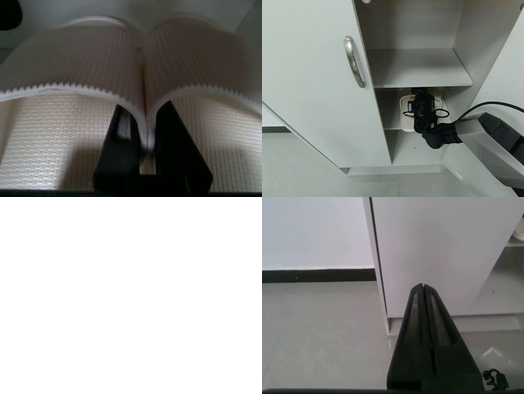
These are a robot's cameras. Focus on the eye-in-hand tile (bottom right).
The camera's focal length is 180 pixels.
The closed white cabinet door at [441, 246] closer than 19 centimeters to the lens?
no

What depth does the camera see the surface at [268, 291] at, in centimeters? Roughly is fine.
72 centimeters

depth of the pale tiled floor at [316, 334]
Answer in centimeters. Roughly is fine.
62 centimeters

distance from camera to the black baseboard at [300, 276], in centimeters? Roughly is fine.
71 centimeters

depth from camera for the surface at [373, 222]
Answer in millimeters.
276 millimeters

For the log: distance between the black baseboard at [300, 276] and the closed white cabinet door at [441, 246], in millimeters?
596 millimeters

